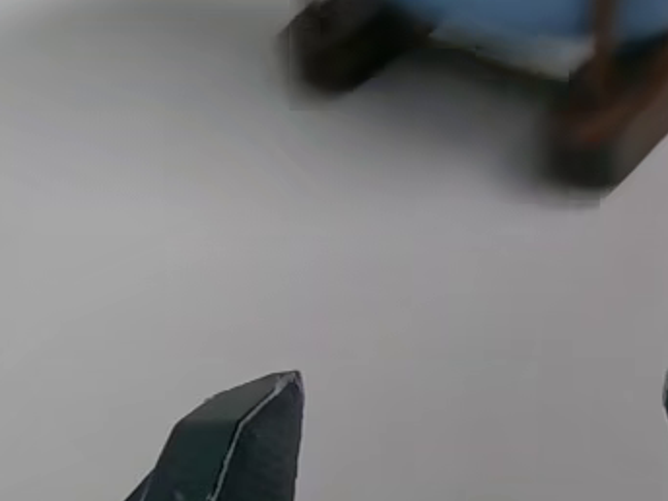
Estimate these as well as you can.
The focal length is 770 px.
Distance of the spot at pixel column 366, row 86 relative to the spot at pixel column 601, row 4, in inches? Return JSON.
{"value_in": 3.9}
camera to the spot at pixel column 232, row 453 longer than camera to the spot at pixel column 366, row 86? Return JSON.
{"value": false}
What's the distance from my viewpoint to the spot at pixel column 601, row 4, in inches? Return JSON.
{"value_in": 7.3}
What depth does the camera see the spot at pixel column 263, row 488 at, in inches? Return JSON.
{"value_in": 3.2}
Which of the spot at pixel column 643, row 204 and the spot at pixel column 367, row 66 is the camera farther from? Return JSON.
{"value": "spot at pixel column 367, row 66"}
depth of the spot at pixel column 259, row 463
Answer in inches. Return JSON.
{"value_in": 3.2}
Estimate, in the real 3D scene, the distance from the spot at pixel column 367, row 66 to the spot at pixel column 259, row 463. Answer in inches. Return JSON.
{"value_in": 8.1}
